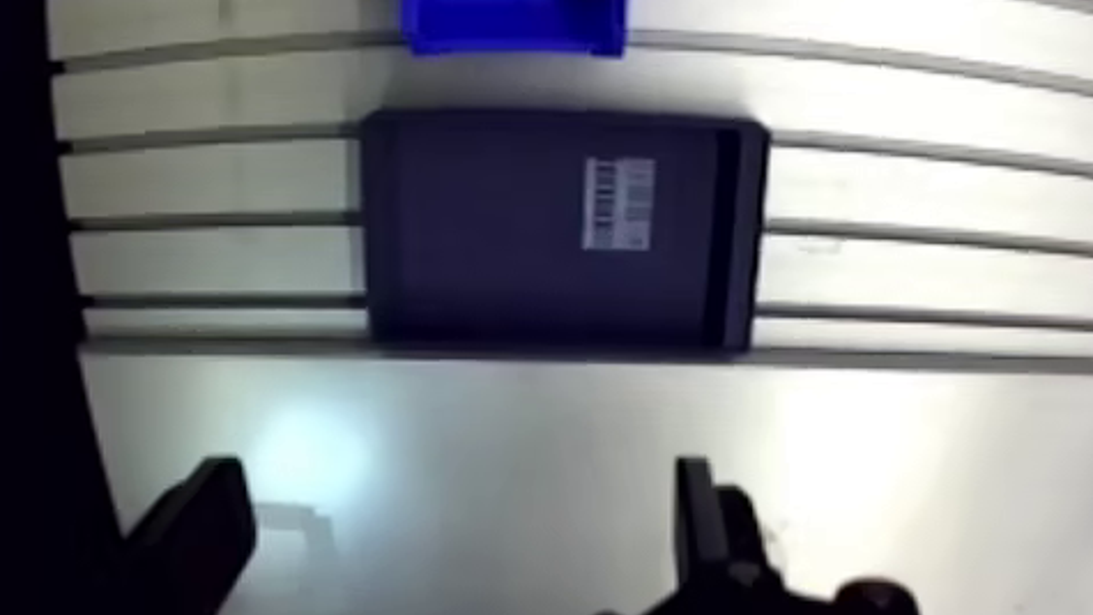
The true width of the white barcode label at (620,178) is 3.6 centimeters.
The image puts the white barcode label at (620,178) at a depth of 46.2 centimeters.
